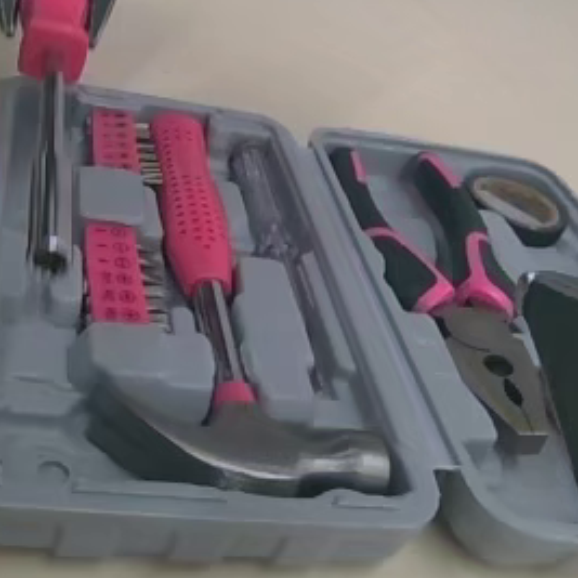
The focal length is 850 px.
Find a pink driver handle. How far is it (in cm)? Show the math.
Position in the image: (53, 9)
Edges: (20, 0), (87, 2)
Size in the image = sqrt((87 - 20)^2 + (2 - 0)^2) = 67 px
Actual size ≈ 2.0 cm
Depth = focal length * actual size / size in the image = 850 * 2.0 / 67 = 25.4 cm
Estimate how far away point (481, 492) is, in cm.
20.6
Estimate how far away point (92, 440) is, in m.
0.20
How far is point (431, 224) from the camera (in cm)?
32.7
